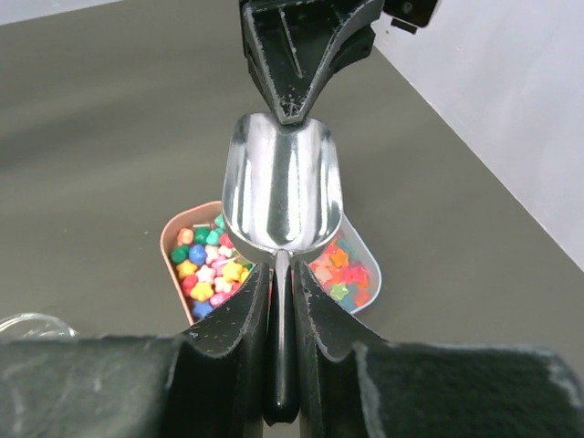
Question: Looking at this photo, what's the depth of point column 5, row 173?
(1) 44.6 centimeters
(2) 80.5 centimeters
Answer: (1)

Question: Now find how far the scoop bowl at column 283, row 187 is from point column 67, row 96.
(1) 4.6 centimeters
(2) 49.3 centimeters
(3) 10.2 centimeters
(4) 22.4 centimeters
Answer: (2)

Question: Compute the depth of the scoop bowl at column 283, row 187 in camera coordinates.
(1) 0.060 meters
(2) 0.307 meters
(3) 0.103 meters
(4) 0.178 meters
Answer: (4)

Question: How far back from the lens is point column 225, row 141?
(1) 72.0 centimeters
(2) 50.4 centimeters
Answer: (2)

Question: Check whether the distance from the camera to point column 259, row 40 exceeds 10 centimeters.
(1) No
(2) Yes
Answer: (2)

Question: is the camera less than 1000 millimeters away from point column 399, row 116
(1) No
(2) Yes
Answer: (2)

